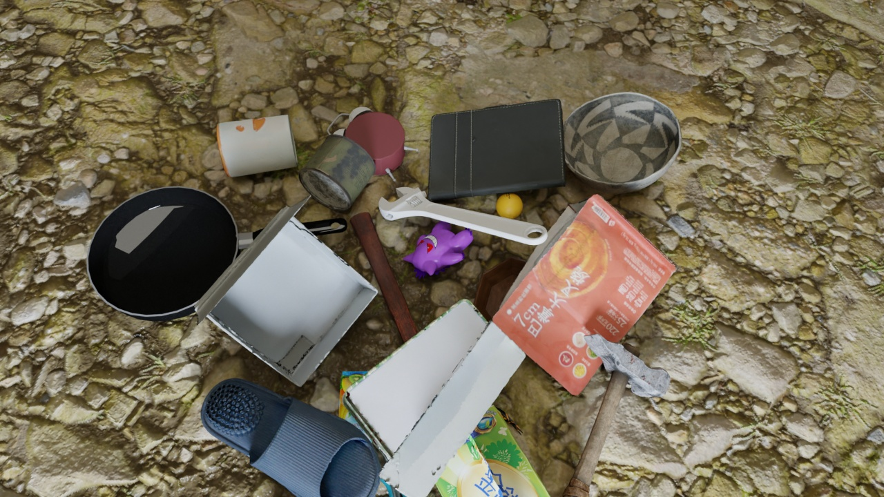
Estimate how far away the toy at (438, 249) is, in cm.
90.4
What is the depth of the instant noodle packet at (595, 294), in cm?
84.8
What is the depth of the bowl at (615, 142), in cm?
97.8
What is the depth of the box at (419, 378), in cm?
79.1
